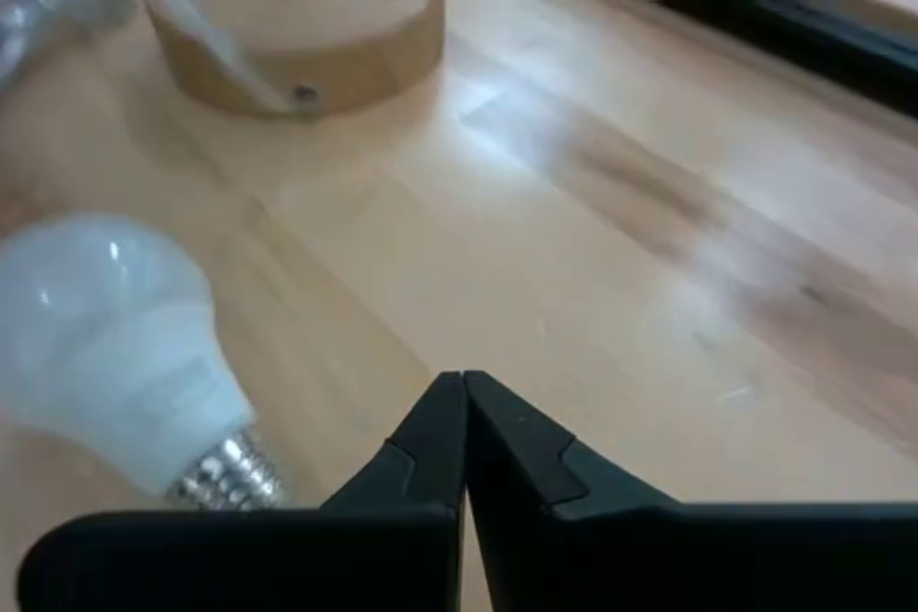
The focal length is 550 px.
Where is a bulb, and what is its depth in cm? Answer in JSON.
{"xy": [94, 347], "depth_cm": 12.4}
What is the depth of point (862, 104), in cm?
25.1
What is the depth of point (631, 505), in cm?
5.9
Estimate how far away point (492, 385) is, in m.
0.10
